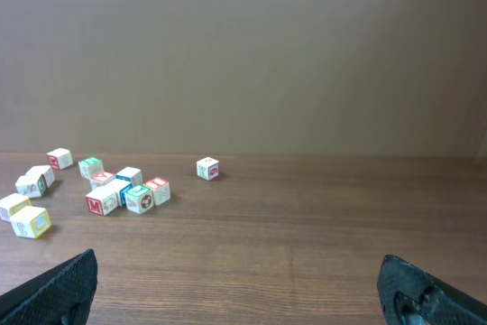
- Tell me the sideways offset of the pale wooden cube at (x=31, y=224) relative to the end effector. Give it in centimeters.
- left: 27.0 cm
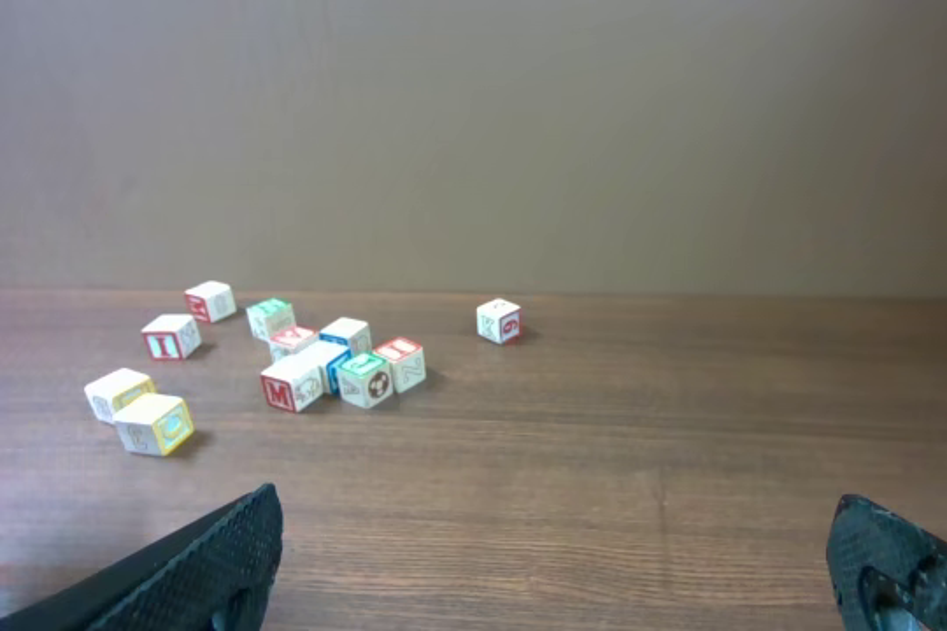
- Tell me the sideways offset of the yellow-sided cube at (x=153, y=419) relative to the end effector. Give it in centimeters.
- left: 27.0 cm
